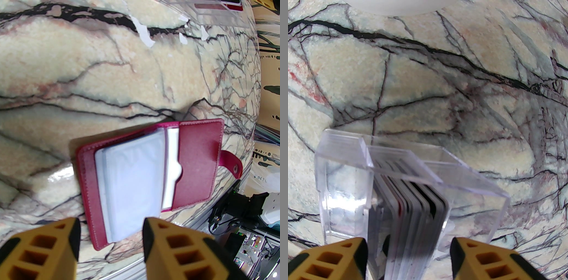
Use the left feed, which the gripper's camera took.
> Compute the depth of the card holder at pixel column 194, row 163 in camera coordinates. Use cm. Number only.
18.7
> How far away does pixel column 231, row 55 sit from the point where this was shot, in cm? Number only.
26.3
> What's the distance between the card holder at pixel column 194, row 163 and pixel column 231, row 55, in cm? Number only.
21.5
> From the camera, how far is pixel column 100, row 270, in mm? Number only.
165
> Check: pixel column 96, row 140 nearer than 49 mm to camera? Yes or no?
No.
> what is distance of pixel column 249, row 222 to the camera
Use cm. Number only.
34.9
